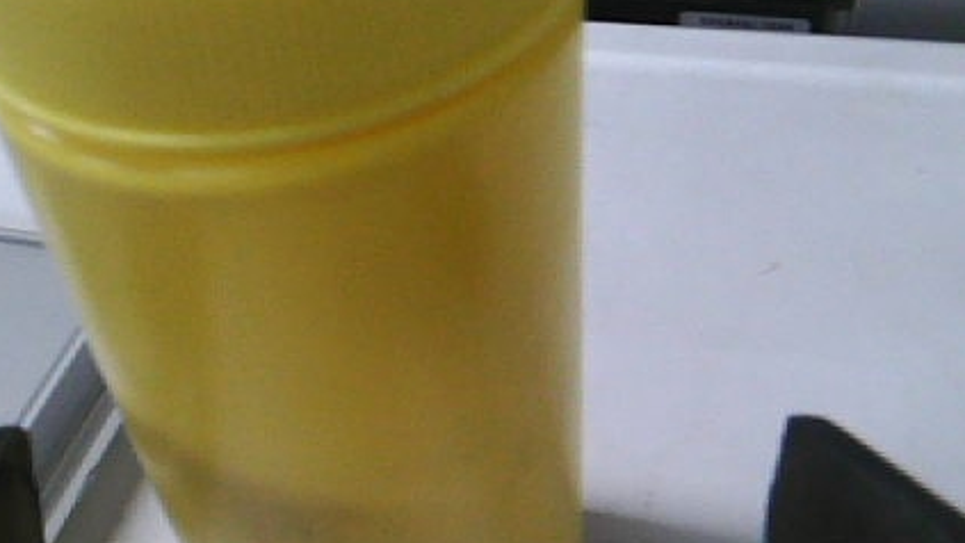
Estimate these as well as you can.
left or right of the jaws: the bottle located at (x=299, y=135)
left
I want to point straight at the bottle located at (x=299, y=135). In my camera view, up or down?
up
